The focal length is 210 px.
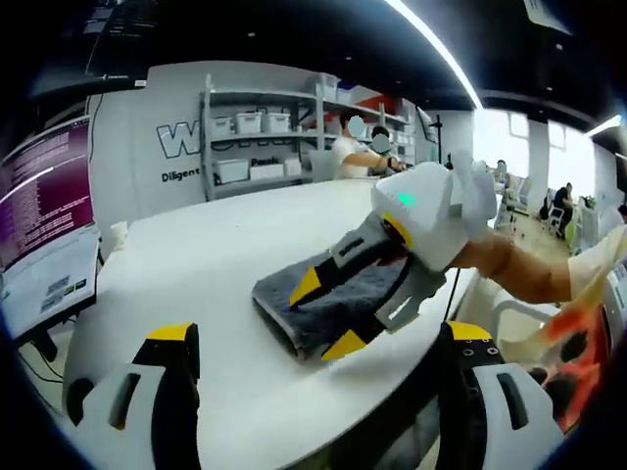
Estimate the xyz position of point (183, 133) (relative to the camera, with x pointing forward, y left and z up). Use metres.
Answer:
(2.038, 1.718, 1.306)

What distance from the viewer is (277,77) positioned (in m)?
2.544

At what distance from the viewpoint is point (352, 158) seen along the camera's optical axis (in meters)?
1.624

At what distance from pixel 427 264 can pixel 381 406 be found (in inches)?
5.95

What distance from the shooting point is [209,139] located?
1768mm

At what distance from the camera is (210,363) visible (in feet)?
0.603

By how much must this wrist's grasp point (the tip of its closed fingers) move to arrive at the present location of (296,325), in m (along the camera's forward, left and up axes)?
(0.085, 0.020, -0.048)

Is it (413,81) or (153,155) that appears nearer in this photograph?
(153,155)

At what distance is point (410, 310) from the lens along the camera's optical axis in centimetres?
15.8

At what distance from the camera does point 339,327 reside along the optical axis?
22.5 centimetres

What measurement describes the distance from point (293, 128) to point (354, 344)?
3388 mm

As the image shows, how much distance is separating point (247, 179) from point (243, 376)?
8.237 feet

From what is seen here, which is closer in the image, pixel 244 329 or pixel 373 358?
pixel 373 358

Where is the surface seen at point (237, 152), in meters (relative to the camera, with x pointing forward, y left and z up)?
(2.598, 1.111, 1.158)

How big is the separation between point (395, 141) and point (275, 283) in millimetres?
4488

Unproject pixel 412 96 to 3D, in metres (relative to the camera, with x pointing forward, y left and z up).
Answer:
(4.221, -2.575, 3.717)

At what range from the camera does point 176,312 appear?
25.8 centimetres

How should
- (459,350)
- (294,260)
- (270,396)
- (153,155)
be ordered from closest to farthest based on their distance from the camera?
(459,350) → (270,396) → (294,260) → (153,155)

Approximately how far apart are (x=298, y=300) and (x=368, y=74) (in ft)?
15.295

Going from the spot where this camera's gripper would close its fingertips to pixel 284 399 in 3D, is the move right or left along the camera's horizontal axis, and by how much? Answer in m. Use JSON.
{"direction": "left", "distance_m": 0.029}

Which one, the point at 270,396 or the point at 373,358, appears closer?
the point at 270,396

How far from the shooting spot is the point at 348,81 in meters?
3.506

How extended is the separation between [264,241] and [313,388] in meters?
0.399

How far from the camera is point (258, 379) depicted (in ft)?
0.569

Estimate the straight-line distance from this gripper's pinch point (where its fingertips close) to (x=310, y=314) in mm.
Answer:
111

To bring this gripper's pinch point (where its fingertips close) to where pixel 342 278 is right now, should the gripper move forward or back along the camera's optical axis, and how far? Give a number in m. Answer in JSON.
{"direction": "forward", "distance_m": 0.077}

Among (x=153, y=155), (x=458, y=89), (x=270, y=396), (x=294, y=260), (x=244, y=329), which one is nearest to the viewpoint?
(x=270, y=396)
